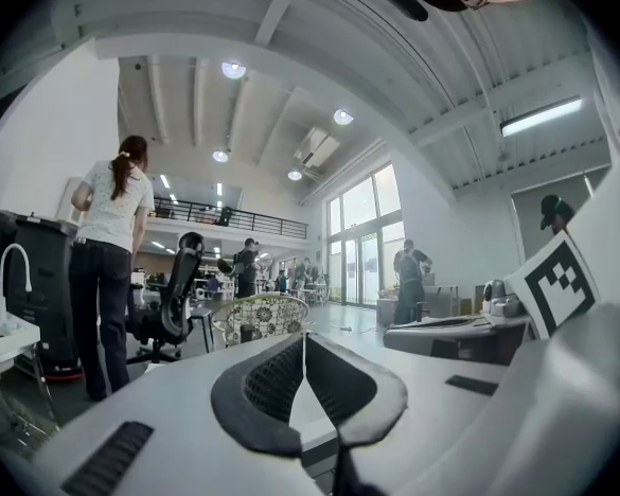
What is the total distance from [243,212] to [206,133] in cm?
325.8

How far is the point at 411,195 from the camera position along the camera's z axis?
3.388 meters

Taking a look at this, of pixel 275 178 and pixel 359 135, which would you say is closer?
pixel 359 135

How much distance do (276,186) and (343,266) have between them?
4221 mm

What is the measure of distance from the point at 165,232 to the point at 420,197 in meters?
7.480

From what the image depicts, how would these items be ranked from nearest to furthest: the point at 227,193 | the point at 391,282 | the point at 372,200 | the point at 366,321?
1. the point at 366,321
2. the point at 391,282
3. the point at 372,200
4. the point at 227,193

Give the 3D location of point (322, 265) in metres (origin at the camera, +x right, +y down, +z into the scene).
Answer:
(0.493, 0.675, 6.123)

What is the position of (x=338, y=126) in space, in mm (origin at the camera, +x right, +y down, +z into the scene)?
(911, -3775, 4298)

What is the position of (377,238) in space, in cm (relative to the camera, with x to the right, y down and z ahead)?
(199.6, -27.4, 452.8)

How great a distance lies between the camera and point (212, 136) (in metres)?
4.525

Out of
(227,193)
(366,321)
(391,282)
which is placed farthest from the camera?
(227,193)

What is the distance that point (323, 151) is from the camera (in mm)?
4779

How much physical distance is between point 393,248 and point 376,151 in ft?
9.801

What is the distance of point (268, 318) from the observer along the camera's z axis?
2.162 feet

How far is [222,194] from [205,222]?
48.28 inches

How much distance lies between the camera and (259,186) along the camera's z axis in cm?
598.3

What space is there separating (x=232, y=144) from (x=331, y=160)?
3.645 metres

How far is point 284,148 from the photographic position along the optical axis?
521.1cm

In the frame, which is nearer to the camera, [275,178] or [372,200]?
[372,200]

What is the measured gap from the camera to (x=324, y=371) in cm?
7.8

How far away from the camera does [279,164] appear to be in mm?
5929

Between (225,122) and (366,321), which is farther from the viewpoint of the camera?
(225,122)

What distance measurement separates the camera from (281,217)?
21.571 ft
